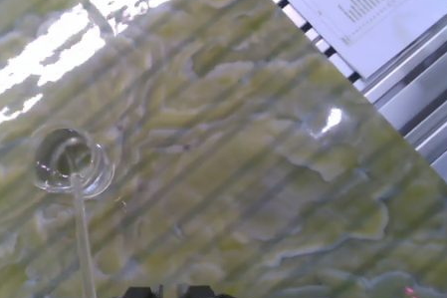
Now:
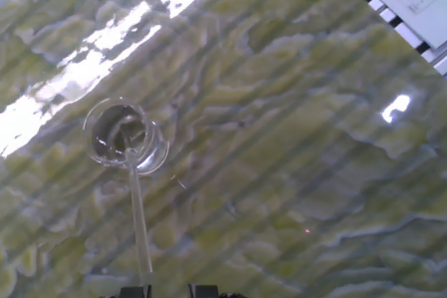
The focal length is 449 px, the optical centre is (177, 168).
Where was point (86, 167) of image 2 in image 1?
[26, 190]
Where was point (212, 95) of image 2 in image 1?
[157, 117]
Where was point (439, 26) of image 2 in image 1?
[369, 57]
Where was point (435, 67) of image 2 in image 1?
[365, 95]
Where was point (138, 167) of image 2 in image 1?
[84, 192]
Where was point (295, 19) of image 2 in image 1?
[236, 46]
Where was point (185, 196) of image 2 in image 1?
[131, 219]
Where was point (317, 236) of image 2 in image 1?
[259, 257]
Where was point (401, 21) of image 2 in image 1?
[335, 51]
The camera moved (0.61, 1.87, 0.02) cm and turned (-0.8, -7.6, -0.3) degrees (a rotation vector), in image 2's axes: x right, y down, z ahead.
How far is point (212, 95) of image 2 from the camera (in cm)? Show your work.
In image 1: (157, 117)
Lens distortion: small
With the camera's turn undone = (157, 117) rotated by (0.8, 7.6, 0.3) degrees = (217, 111)
Parallax in y = 111 - 95 = 16 px
Pixels from centre = 111 - 168 = -57 px
Depth = (focal length · move down - pixels from centre · move ahead) / parallax = (449 · 1.87 - (-57) · 0.02) / 16 = (839.63 - (-1.14)) / 16 = 840.77 / 16 = 52.5 cm
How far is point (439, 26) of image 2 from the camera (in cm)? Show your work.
In image 1: (369, 57)
Lens distortion: small
With the camera's turn undone = (369, 57) rotated by (0.8, 7.6, 0.3) degrees = (446, 44)
Parallax in y = 44 - 26 = 18 px
Pixels from centre = 44 - 168 = -124 px
Depth = (focal length · move down - pixels from centre · move ahead) / parallax = (449 · 1.87 - (-124) · 0.02) / 18 = (839.63 - (-2.48)) / 18 = 842.11 / 18 = 46.8 cm
